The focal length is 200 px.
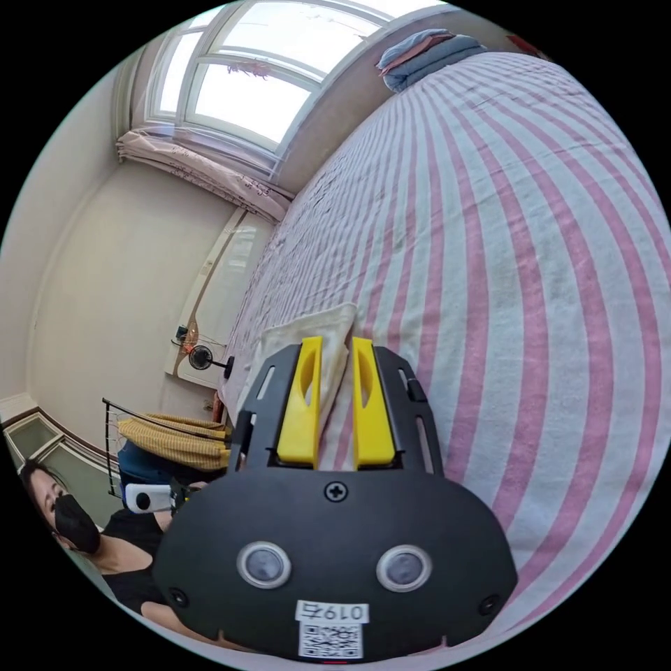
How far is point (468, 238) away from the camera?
0.150 meters

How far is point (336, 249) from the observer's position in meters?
0.440

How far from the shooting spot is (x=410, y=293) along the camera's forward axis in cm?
20.2

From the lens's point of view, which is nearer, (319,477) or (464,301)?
(319,477)

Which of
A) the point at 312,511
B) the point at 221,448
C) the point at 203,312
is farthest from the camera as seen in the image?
the point at 203,312

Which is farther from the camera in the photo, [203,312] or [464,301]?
[203,312]

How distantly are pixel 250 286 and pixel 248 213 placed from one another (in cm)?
119.2

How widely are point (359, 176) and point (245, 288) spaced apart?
85.34 inches

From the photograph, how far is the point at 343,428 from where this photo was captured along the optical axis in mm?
226

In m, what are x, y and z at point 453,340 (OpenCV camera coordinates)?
(0.093, 0.001, 0.143)

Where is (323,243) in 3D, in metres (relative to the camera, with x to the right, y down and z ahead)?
(-0.043, -0.287, 0.545)

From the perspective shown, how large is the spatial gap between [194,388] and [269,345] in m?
2.045

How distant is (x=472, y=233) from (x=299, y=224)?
4.086 feet

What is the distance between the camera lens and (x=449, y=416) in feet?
0.414

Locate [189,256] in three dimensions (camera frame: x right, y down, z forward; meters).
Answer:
(-1.894, -1.054, 1.935)

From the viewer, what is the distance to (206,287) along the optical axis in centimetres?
202.0

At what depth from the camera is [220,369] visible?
1.992 metres

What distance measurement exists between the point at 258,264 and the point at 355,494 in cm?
259.7

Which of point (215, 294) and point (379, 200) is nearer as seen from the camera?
point (379, 200)

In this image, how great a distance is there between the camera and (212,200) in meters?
2.034

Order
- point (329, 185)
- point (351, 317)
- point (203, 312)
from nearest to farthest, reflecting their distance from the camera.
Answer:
point (351, 317), point (329, 185), point (203, 312)

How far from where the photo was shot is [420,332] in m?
0.176

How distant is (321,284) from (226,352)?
1.947 meters
